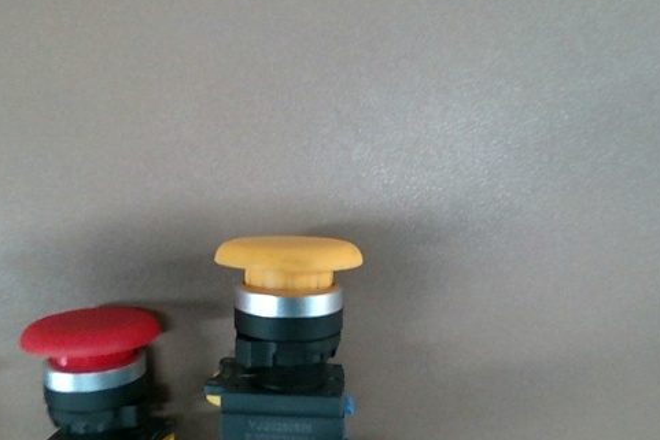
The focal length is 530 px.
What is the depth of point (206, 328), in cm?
17.9
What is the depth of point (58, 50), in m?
0.168
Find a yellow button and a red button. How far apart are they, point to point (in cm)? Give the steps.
Yellow button: pixel (294, 265), depth ≈ 13.7 cm
Red button: pixel (87, 340), depth ≈ 15.2 cm
Offset across the image ≈ 6.4 cm
Depth offset = 15.2 - 13.7 = 1.5 cm
Straight-line distance = sqrt(offset across the image^2 + depth offset^2) = sqrt(6.4^2 + 1.5^2) = 6.6 cm
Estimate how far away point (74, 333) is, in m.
0.154
